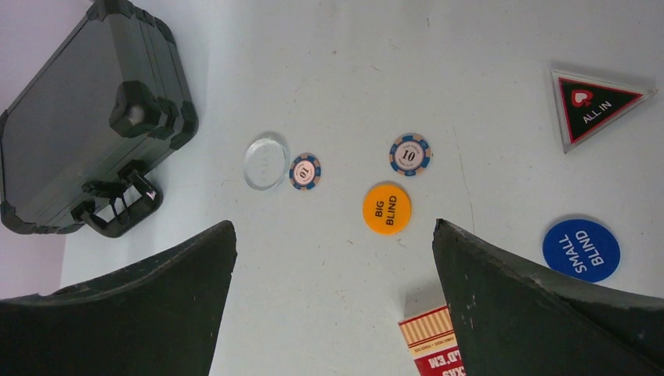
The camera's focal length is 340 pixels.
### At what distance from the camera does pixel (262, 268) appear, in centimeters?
39.1 cm from the camera.

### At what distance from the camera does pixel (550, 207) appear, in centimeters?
27.0 cm from the camera.

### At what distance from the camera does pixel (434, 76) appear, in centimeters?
32.7 cm from the camera.

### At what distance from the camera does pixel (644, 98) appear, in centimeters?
24.7 cm from the camera.

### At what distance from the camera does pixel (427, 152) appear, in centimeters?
32.1 cm from the camera.

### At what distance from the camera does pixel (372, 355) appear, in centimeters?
32.2 cm from the camera.

